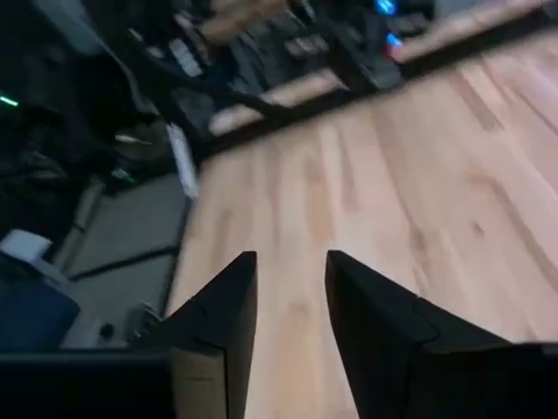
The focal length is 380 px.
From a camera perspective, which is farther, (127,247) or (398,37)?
(127,247)

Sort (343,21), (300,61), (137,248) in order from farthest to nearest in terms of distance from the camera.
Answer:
(137,248)
(300,61)
(343,21)

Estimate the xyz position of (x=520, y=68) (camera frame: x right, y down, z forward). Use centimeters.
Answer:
(39.2, -23.0, 62.5)

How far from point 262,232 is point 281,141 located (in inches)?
9.47

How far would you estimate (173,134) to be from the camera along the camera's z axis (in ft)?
2.551

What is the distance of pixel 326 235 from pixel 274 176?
194mm

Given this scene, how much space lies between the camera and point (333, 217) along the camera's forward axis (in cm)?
57.2

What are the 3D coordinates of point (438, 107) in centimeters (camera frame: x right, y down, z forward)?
(26.7, -17.1, 64.2)

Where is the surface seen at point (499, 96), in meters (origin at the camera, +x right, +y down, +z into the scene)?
(0.344, -0.178, 0.602)

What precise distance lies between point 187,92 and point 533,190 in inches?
23.67

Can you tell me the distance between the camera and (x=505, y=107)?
0.578m

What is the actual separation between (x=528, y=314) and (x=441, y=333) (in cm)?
38.9

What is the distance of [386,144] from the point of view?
0.634 metres

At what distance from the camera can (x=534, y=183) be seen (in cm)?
47.2

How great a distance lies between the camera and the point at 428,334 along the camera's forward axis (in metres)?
0.063

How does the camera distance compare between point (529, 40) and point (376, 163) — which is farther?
point (529, 40)

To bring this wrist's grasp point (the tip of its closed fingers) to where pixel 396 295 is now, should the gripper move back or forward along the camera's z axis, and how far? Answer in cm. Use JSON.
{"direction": "back", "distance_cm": 3.1}

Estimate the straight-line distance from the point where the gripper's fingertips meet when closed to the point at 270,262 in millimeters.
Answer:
457

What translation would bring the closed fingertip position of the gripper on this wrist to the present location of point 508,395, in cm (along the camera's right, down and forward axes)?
(1.9, 0.2, -6.7)

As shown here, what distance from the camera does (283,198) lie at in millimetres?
651

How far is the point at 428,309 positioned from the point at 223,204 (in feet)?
2.146

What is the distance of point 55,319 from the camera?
1253 millimetres

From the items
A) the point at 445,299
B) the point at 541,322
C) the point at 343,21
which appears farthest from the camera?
the point at 343,21

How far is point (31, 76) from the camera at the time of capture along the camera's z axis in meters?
0.752

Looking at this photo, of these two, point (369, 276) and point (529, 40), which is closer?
point (369, 276)

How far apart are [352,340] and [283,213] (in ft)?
1.768

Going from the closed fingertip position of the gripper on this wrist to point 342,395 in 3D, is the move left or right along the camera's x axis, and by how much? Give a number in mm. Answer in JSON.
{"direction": "right", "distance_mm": 60}
